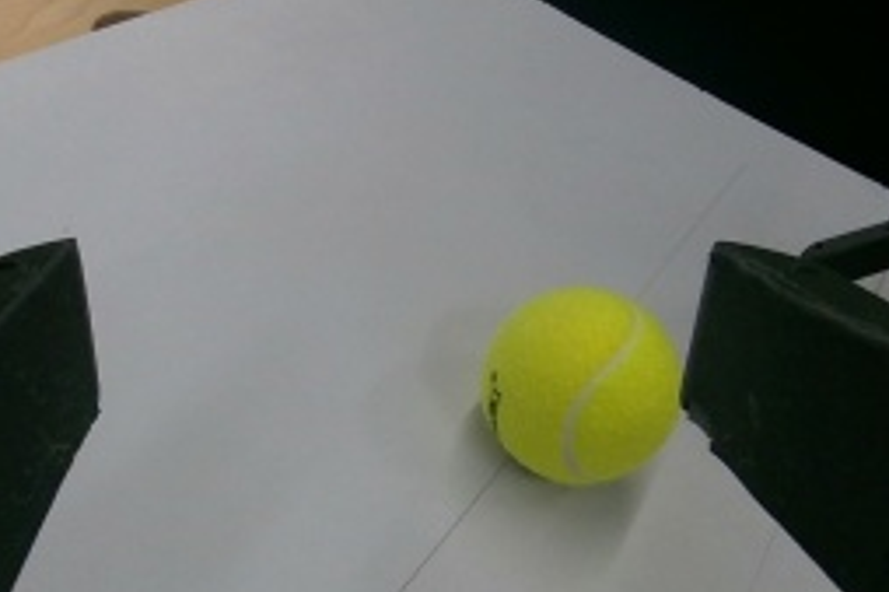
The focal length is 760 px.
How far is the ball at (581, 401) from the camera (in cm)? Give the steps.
Physical span ≈ 6.4 cm
Opposite edges: (581, 288), (581, 485)
Span in pixels = 485 - 288 = 197 px
Depth = focal length × physical span / span in pixels = 760 × 6.4 / 197 = 24.7 cm
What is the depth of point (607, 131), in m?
0.45
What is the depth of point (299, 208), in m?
0.34
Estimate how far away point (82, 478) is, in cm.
23.8
